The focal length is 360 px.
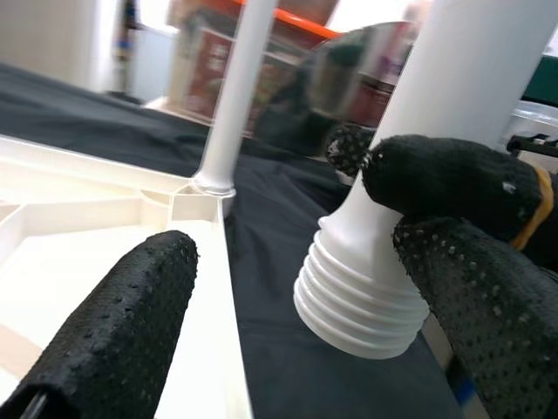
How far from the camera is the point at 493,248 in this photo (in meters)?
0.074

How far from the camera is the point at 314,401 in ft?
0.756

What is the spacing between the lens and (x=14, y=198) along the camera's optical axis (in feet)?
1.003

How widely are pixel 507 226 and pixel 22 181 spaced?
0.368 metres

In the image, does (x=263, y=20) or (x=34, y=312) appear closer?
(x=34, y=312)

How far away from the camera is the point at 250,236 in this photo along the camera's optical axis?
0.398 meters

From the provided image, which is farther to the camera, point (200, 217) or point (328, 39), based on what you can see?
point (328, 39)

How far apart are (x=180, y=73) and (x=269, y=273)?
0.604m

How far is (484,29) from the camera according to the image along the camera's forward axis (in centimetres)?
10.6

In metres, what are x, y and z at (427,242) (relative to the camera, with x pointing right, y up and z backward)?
(0.036, -0.008, -0.088)

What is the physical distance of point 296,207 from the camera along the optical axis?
527 mm

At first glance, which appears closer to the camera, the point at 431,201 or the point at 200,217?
the point at 431,201

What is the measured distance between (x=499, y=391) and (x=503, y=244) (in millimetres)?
30

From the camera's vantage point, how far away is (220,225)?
1.131 feet

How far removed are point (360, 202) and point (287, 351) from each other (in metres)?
0.176

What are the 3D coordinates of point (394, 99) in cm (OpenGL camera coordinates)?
(4.0, 4.0, -12.8)

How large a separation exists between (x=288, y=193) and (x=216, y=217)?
0.687 feet

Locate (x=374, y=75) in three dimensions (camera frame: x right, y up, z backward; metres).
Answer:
(0.218, 0.317, -0.836)

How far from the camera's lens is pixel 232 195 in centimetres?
43.3

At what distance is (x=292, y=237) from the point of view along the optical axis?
43.7 centimetres

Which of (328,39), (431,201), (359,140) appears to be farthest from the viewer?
(328,39)

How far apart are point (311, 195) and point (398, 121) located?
1.547 feet

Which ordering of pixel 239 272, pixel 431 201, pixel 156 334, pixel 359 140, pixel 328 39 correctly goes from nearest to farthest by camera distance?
pixel 156 334 → pixel 431 201 → pixel 359 140 → pixel 239 272 → pixel 328 39
